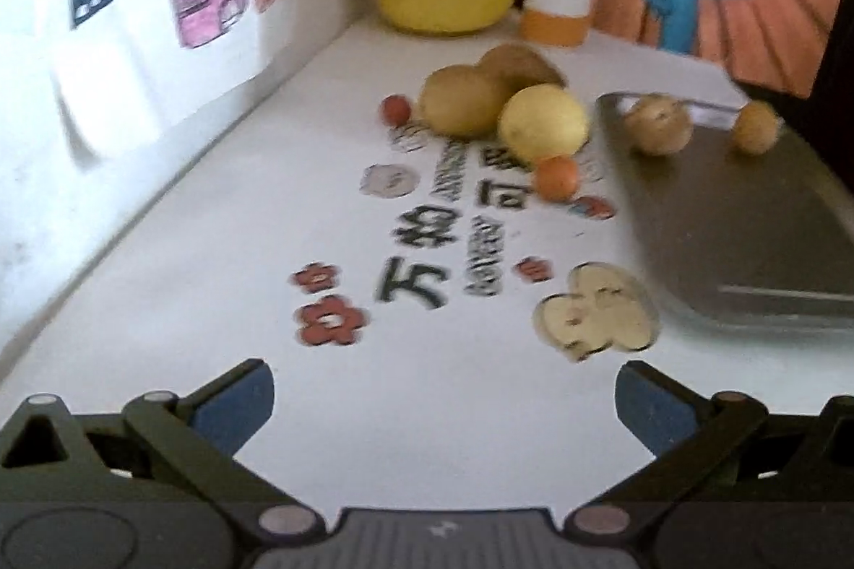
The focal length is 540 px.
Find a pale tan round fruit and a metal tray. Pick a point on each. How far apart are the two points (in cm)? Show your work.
Pale tan round fruit: pixel (542, 119), depth ~ 33.2 cm
Metal tray: pixel (763, 240), depth ~ 31.0 cm
Difference across the image ~ 16.8 cm
Depth difference = 33.2 - 31.0 = 2.2 cm
Total distance = sqrt(difference across the image**2 + depth difference**2) = sqrt(16.8**2 + 2.2**2) = 16.9 cm
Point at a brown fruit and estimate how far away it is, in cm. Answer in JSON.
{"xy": [658, 123], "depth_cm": 37.1}
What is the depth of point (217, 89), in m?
0.32
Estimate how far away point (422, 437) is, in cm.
18.8
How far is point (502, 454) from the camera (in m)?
0.18
